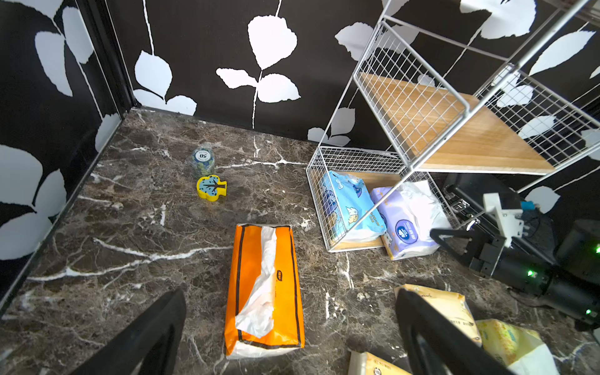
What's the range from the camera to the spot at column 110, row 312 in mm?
The spot at column 110, row 312 sits about 275 millimetres away.

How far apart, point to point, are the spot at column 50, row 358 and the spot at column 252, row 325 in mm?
Straight line: 235 millimetres.

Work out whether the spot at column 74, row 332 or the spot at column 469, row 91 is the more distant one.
The spot at column 469, row 91 is the more distant one.

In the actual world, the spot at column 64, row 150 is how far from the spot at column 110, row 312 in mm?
My estimate is 271 millimetres.

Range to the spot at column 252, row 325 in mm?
Somewhere near 232 millimetres.

